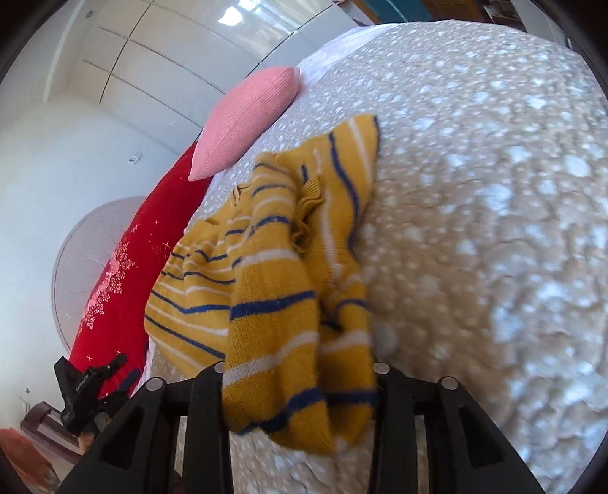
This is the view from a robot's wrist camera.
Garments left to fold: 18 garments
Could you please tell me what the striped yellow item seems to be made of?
It seems to be made of knitted fabric.

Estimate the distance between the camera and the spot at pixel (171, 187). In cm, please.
73.0 cm.

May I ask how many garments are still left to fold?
There are 18 garments left to fold.

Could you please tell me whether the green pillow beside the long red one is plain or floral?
That pillow is pink, not green.

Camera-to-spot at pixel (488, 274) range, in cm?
7.6 cm.

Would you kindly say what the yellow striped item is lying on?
It is lying on a broad, bed-like surface with a speckled grey and white pattern.

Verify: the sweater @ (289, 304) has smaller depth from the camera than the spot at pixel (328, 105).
Yes.

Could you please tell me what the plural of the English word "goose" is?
The plural of "goose" is "geese".

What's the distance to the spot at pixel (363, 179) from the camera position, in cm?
15.8 cm.

